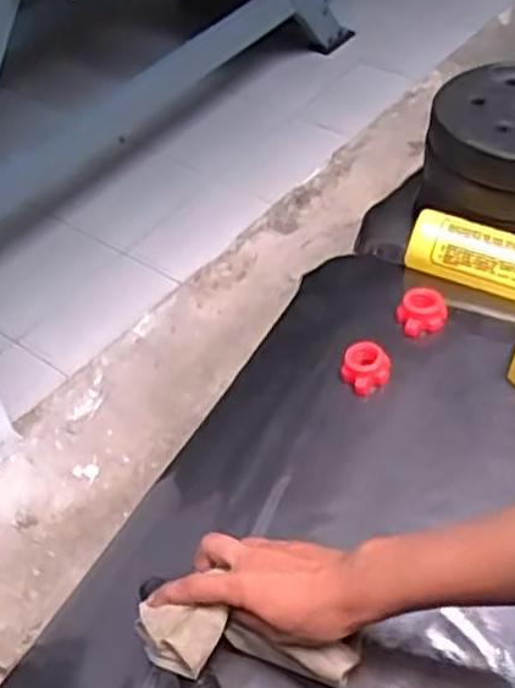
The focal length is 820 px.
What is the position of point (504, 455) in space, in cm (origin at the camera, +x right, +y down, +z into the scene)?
(19.3, 8.7, 65.8)

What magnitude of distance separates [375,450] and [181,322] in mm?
955

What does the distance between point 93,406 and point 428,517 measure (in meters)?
0.927

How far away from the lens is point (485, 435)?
672 mm

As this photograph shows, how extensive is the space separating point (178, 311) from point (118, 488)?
408 mm

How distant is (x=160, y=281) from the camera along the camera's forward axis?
2076 mm

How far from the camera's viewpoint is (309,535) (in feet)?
2.088

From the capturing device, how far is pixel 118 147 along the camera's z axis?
2404mm

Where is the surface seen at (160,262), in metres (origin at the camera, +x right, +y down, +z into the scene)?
(-0.301, -0.252, 2.516)

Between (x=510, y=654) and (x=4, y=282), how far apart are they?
1.596 meters

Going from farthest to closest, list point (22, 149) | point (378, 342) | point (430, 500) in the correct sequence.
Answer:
point (22, 149) → point (378, 342) → point (430, 500)

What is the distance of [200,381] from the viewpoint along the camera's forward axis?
1486 mm

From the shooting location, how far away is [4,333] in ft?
6.206

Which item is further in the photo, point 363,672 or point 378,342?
point 378,342

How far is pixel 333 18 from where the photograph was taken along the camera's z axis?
2.655m

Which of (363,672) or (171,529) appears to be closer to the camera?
(363,672)

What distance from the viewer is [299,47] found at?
8.413 ft

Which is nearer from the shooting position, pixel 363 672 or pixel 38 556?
pixel 363 672

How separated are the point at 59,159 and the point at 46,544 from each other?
139.6cm

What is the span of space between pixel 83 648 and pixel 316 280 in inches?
16.65

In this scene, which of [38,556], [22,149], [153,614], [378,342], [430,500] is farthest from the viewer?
[22,149]

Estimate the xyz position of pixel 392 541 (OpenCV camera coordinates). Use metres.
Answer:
(0.078, 0.115, 0.483)

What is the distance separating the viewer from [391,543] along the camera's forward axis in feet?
1.591
